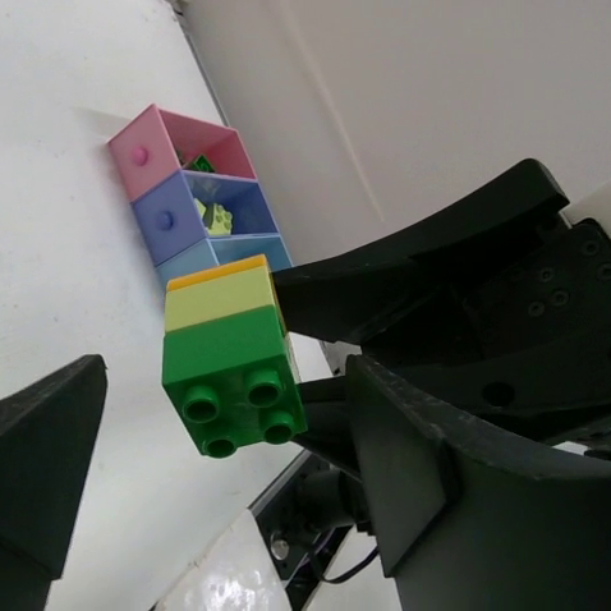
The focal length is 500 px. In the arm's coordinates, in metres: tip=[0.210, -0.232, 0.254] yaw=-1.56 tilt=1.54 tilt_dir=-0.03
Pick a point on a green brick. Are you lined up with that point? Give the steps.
Green brick: at (232, 375)
Spot straight below the gripper: (221, 365)
Error right in the image ≈ -0.015 m, ignoring height (the point only appears right of the landing spot because of the viewpoint)
Error up in the image ≈ -0.015 m
Image right, in the arm's axes = (cos(yaw), sin(yaw)) = (cos(-1.56), sin(-1.56)) = (0.011, -1.000)
Image up, in the arm's axes = (-sin(yaw), cos(yaw)) = (1.000, 0.011)
Move = error right × image right + error up × image up = -0.015 × (0.011, -1.000) + (-0.015) × (1.000, 0.011) = (-0.015, 0.015) m
Target = tip + move = (0.210, -0.232) + (-0.015, 0.015) = (0.195, -0.217) m
Length of the move = √((-0.015)² + 0.015²) = 0.021 m
Lined up (within 0.02 m)? 0.021 ≥ 0.02, so no
